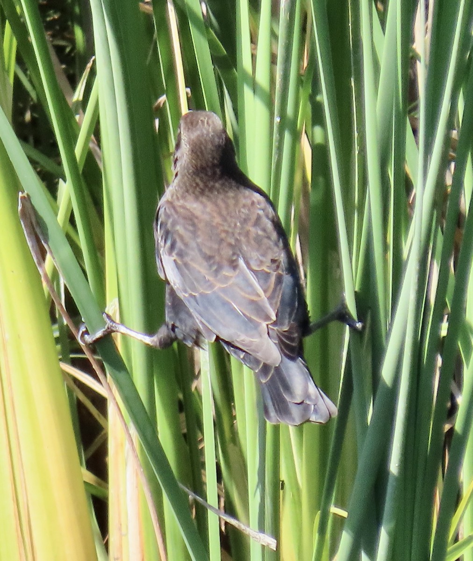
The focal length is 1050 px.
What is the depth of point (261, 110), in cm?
47.5
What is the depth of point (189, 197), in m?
0.594
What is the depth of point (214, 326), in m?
0.524
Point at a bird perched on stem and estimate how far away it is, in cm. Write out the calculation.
Position in the image: (232, 275)
Opposite edges: (181, 120), (293, 423)
Apparent span = √((293 - 181)² + (423 - 120)²) = 323 px
True span ≈ 16.8 cm
Distance from the camera = focal length · true span / apparent span = 1050 · 16.8 / 323 = 54.6 cm
